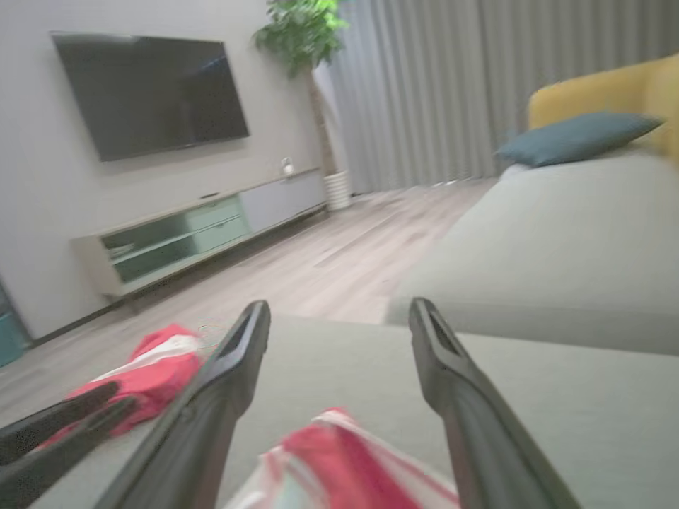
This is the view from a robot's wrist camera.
- Does the white planter located at (x=337, y=189) appear closer to the camera than point (x=210, y=81) in this picture?
- Nope.
- Does the leafy plant located at (x=301, y=28) appear closer to the camera than point (x=27, y=156) in this picture?
- Nope.
- Does point (x=181, y=167) appear closer to the camera than point (x=366, y=370) in this picture?
- Nope.
- Does point (x=22, y=370) appear closer to the camera than point (x=367, y=134) in this picture?
- Yep.
